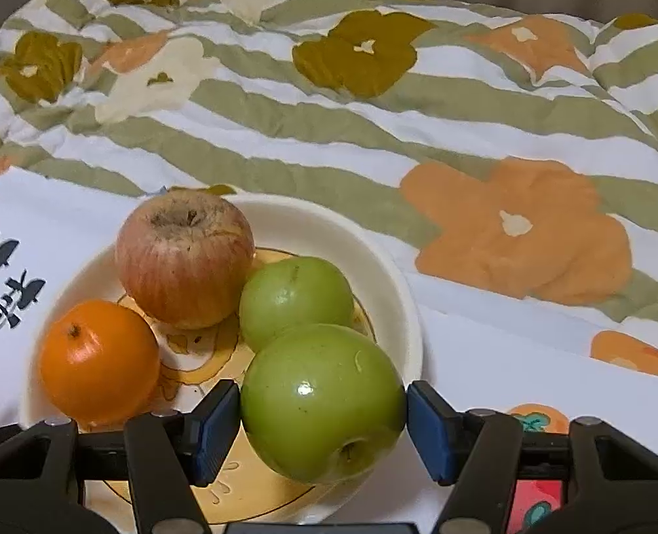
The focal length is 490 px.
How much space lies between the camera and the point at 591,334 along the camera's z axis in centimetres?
25.3

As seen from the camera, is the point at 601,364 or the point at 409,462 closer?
the point at 409,462

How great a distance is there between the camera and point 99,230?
1.090ft

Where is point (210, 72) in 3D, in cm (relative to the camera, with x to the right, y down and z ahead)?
(-21.7, -35.9, 83.4)

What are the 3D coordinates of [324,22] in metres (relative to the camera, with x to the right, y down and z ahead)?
(-0.007, -0.505, 0.919)

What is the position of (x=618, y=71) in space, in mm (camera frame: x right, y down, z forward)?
(534, -362, 734)

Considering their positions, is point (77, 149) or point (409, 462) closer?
point (409, 462)

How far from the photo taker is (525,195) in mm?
552

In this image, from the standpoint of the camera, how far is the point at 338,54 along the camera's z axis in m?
0.814

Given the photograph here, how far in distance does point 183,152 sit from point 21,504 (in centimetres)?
72.0

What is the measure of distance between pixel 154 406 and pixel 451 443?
173mm

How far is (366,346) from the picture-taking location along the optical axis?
0.134 meters

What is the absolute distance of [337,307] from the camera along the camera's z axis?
208 millimetres

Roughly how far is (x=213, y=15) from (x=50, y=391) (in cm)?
115.9

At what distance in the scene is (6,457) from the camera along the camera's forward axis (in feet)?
0.225

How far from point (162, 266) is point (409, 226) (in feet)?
1.206

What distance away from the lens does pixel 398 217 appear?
54.6cm

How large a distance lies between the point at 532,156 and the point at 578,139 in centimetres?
7.3

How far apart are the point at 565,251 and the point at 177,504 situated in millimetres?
509

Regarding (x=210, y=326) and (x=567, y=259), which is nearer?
(x=210, y=326)

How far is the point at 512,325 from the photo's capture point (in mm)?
255

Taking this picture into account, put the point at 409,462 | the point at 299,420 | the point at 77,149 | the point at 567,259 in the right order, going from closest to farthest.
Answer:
the point at 299,420 < the point at 409,462 < the point at 567,259 < the point at 77,149

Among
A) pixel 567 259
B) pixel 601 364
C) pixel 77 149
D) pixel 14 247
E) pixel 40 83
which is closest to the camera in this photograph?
pixel 601 364
